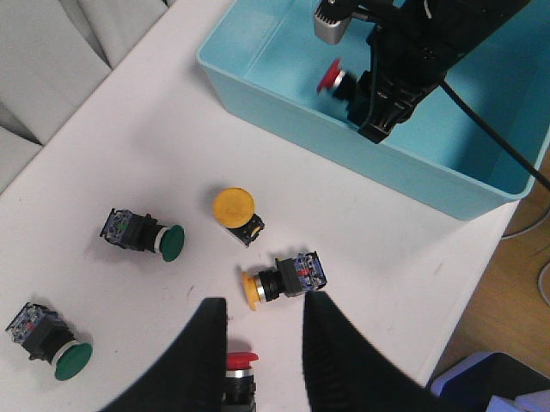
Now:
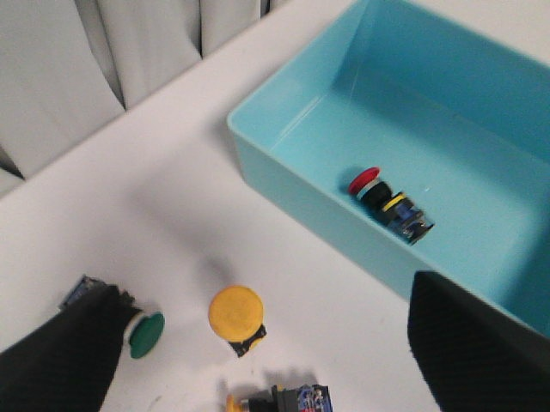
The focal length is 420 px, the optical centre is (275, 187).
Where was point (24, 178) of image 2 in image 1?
[42, 145]
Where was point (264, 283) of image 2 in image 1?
[257, 189]
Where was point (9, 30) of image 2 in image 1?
[1, 18]
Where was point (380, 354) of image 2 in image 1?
[358, 223]
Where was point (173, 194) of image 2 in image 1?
[168, 133]
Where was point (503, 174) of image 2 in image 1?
hidden
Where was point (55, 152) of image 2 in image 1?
[62, 117]
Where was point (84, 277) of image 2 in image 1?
[112, 210]
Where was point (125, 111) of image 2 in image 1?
[112, 70]
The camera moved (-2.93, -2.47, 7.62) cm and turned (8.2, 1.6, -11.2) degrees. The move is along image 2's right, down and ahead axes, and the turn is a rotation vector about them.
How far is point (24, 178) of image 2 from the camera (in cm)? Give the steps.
Match in image 1: (42, 145)
Lens distortion: small
Without the rotation = (42, 145) rotated by (-8.2, -1.6, 11.2) degrees = (36, 159)
Shift in y = 159 − 178 = -19 px
Pixels from centre = 159 − 187 = -28 px
Depth = (focal length × move down − pixels from centre × move ahead) ÷ shift = (420 × (-2.47) − (-28) × 7.62) ÷ (-19) = (-1037.4 − (-213.36)) ÷ (-19) = -824.04 ÷ (-19) = 43.4 cm
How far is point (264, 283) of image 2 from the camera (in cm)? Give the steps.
Match in image 1: (257, 189)
Lens distortion: small
Without the rotation = (257, 189) rotated by (-8.2, -1.6, 11.2) degrees = (239, 244)
Shift in y = 244 − 283 = -39 px
Pixels from centre = 244 − 187 = 57 px
Depth = (focal length × move down − pixels from centre × move ahead) ÷ shift = (420 × (-2.47) − 57 × 7.62) ÷ (-39) = (-1037.4 − 434.34) ÷ (-39) = -1471.74 ÷ (-39) = 37.7 cm
